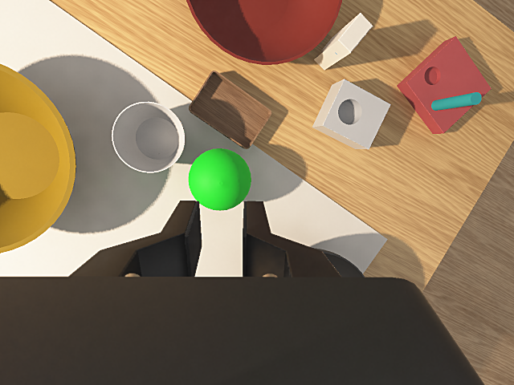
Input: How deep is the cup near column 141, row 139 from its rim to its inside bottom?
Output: 5.0 centimeters.
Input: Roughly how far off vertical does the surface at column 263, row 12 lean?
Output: 90 deg.
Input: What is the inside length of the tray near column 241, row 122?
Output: 7.6 centimeters.
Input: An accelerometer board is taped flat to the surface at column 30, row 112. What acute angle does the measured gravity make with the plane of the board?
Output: 34 deg.
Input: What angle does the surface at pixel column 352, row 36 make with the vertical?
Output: 90 deg.
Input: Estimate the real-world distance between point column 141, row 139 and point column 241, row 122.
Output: 11.3 centimeters.
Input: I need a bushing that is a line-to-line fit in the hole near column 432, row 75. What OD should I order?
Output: 2.1 centimeters.
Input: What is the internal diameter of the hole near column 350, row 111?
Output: 2.7 centimeters.
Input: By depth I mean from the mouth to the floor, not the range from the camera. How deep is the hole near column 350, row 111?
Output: 1.7 centimeters.
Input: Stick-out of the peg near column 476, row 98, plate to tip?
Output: 5.9 centimeters.
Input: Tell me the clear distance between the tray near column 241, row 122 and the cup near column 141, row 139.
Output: 1.8 centimeters.
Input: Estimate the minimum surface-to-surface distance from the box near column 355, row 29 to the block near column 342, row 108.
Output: 1.9 centimeters.
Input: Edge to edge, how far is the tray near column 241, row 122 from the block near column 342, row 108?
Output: 5.4 centimeters.
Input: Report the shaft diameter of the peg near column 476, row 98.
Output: 1.2 centimeters.
